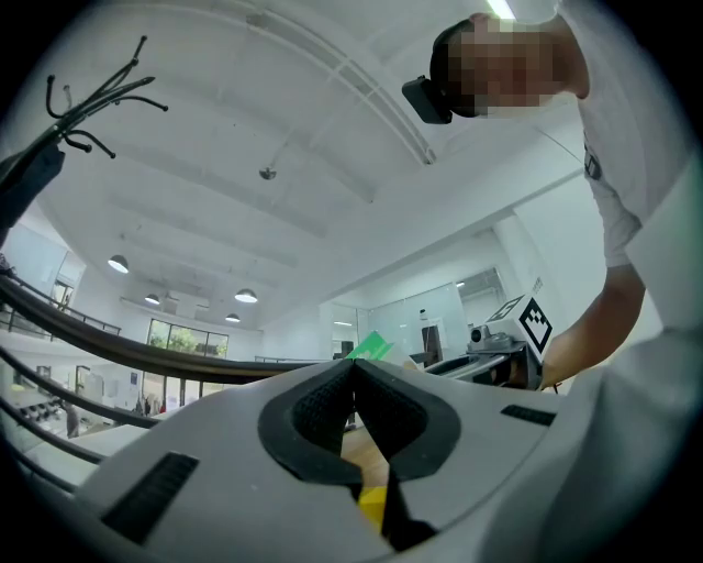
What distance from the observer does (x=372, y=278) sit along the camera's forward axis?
3.16 metres

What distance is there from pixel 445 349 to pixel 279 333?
5.82 meters

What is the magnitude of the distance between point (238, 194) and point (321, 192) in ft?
6.32

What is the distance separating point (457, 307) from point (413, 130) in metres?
3.99

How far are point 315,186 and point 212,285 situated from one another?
6481mm

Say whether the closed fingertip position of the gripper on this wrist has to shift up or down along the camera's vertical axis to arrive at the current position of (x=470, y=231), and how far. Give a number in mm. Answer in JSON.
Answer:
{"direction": "up", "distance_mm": 750}

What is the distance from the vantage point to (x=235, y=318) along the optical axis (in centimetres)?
628.3

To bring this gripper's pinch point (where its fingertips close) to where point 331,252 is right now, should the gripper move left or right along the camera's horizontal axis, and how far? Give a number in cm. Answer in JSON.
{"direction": "left", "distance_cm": 56.5}

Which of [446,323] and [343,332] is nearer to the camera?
[446,323]

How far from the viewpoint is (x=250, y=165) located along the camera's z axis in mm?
2587

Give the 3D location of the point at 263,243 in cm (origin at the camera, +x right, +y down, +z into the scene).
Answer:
(-276.8, -115.4, 467.6)

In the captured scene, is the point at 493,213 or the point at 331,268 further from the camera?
the point at 331,268

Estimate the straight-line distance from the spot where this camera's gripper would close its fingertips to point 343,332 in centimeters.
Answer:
557.4

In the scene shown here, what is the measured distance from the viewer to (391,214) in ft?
9.64

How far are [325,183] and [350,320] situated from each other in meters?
4.28

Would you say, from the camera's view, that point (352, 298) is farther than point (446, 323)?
Yes

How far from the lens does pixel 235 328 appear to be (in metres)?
7.58

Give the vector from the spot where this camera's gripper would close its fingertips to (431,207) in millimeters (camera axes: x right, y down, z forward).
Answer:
(1218, -1218, 2244)

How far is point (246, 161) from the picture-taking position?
8.143ft

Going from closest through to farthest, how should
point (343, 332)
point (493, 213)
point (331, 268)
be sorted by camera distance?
point (493, 213), point (331, 268), point (343, 332)

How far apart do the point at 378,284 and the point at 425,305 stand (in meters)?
1.87

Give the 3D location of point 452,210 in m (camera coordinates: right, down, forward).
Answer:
(1.417, -1.014, 2.079)

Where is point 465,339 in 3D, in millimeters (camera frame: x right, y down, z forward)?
(2761, 1438, 3531)

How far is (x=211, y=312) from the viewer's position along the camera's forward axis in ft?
22.64

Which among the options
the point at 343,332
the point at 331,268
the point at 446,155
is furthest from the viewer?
the point at 343,332

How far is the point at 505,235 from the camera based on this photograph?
2.87 m

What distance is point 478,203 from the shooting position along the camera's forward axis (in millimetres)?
1797
